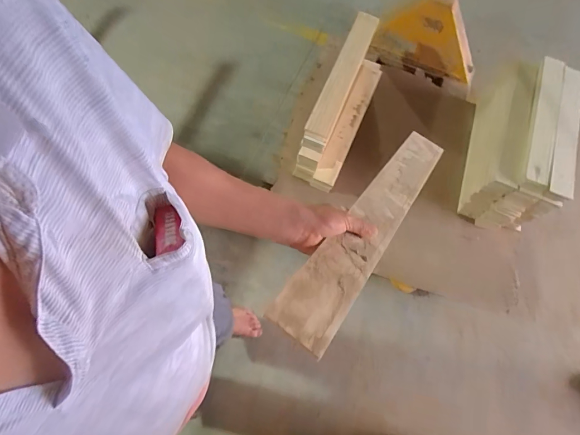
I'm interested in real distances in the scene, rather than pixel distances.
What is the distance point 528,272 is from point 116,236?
5.509 feet

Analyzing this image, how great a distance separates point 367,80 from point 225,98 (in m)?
0.613

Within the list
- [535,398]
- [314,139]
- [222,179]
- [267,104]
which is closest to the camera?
[222,179]

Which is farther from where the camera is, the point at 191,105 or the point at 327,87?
the point at 191,105

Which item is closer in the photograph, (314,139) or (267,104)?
(314,139)

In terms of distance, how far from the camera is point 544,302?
4.871ft

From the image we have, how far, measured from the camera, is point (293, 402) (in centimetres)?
134.1

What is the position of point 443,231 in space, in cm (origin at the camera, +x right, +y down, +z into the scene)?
(58.2, 5.4, 139.6)

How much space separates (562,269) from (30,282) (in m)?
1.830

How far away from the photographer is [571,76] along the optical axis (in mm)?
1379

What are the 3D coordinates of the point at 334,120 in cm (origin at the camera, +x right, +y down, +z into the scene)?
(15.4, -33.7, 127.2)

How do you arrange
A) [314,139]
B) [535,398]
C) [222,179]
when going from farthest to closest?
[535,398] → [314,139] → [222,179]

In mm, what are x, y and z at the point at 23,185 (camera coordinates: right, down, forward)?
(-127, -15, 174)

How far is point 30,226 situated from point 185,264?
108 millimetres

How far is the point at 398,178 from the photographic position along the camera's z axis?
729 millimetres

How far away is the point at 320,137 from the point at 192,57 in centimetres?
76.5

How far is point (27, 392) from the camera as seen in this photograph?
0.217 meters

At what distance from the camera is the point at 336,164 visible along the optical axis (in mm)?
1420

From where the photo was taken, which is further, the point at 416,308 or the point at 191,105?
the point at 191,105

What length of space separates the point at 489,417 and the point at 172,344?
1539 millimetres

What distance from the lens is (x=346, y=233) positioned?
57.5 centimetres

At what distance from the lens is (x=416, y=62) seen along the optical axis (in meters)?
1.791

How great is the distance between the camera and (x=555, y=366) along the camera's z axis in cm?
144.8
